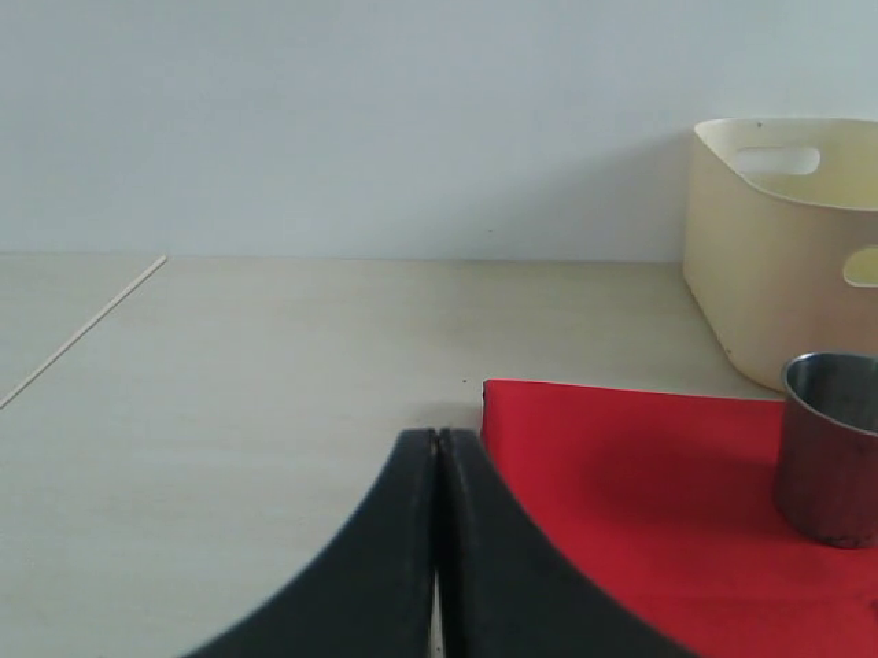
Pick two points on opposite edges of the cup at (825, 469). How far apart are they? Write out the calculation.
Physical span ≈ 10.3 cm
Edges: (825, 352), (825, 543)
Span in the image = 543 − 352 = 191 px
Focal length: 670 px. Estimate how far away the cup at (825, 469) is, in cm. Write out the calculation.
Depth = focal length × physical span / span in the image = 670 × 10.3 / 191 = 36.1 cm
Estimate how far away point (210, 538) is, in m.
0.38
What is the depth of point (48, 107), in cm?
67.2
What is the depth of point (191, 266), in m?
0.71
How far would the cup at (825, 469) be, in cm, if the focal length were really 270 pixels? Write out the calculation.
Depth = focal length × physical span / span in the image = 270 × 10.3 / 191 = 14.6 cm
